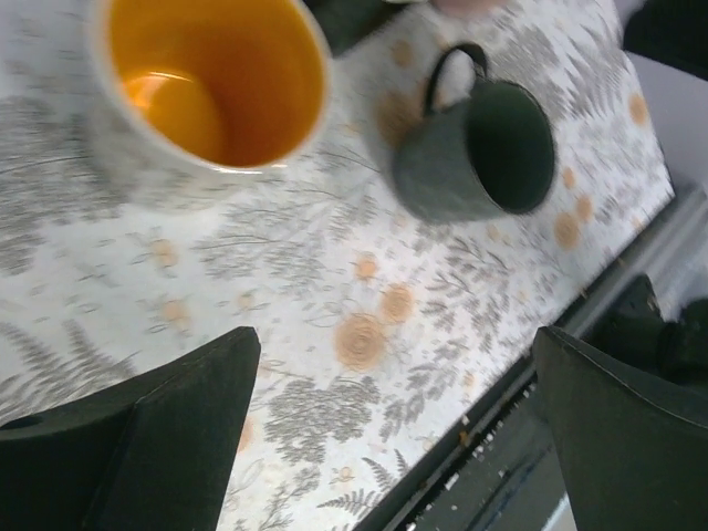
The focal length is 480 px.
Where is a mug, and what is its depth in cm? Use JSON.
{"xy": [496, 129], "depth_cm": 36.2}
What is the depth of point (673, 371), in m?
0.422
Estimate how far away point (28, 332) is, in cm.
23.4
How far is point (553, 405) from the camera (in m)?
0.131
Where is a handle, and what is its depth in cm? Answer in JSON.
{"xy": [470, 49], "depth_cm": 31.7}
